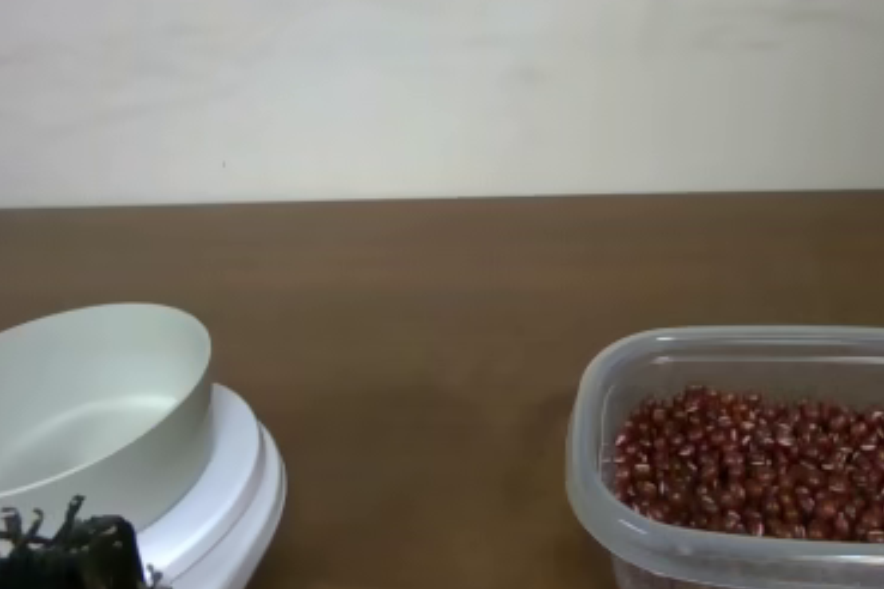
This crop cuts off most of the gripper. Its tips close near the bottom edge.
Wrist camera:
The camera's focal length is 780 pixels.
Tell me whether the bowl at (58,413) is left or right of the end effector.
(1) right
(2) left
(2) left
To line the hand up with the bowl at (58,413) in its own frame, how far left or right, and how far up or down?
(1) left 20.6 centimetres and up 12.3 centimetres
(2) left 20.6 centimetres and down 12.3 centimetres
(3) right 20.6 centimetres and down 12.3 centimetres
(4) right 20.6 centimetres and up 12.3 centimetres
(2) left 20.6 centimetres and down 12.3 centimetres
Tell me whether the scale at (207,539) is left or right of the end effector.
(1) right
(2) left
(2) left
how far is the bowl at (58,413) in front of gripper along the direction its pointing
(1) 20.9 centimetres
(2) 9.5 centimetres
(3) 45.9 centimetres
(1) 20.9 centimetres
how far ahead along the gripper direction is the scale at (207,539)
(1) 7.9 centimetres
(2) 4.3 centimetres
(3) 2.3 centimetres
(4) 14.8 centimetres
(4) 14.8 centimetres
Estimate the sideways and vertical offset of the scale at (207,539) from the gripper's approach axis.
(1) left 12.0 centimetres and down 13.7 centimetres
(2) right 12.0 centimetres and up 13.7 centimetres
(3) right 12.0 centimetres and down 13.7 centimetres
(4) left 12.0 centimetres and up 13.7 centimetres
(1) left 12.0 centimetres and down 13.7 centimetres
